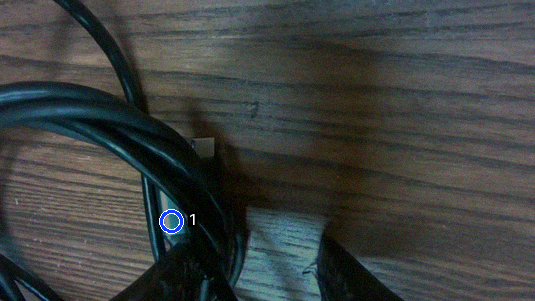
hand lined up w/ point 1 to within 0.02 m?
no
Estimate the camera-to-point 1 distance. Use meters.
0.093 m
